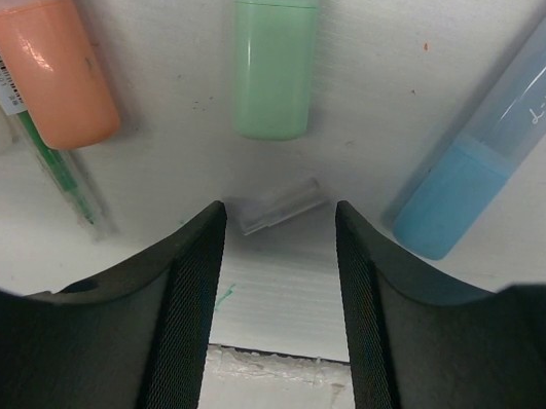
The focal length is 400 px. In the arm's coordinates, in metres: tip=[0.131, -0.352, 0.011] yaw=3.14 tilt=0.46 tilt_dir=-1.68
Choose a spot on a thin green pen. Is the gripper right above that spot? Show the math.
Thin green pen: pixel (60, 174)
Going straight down, the gripper lands at: (274, 221)
Gap right in the picture: about -0.075 m
Gap up in the picture: about 0.023 m
Picture right, in the arm's axes = (cos(yaw), sin(yaw)) = (cos(3.14), sin(3.14)) = (-1.000, 0.002)
Picture up, in the arm's axes = (-sin(yaw), cos(yaw)) = (-0.002, -1.000)
Move = gap right * picture right + gap up * picture up = -0.075 * (-1.000, 0.002) + 0.023 * (-0.002, -1.000) = (0.075, -0.023) m
Target = tip + move = (0.131, -0.352) + (0.075, -0.023) = (0.206, -0.375) m
Length of the move = sqrt(0.075^2 + (-0.023)^2) = 0.078 m
Lined up (within 0.02 m)? 0.078 >= 0.02, so no
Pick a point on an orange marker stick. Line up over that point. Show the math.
Orange marker stick: pixel (60, 70)
Going straight down, the gripper lands at: (274, 221)
Gap right in the picture: about -0.059 m
Gap up in the picture: about 0.061 m
Picture right, in the arm's axes = (cos(yaw), sin(yaw)) = (cos(3.14), sin(3.14)) = (-1.000, 0.002)
Picture up, in the arm's axes = (-sin(yaw), cos(yaw)) = (-0.002, -1.000)
Move = gap right * picture right + gap up * picture up = -0.059 * (-1.000, 0.002) + 0.061 * (-0.002, -1.000) = (0.059, -0.061) m
Target = tip + move = (0.131, -0.352) + (0.059, -0.061) = (0.190, -0.413) m
Length of the move = sqrt(0.059^2 + (-0.061)^2) = 0.085 m
Lined up before the move (within 0.02 m)? 0.085 >= 0.02, so no
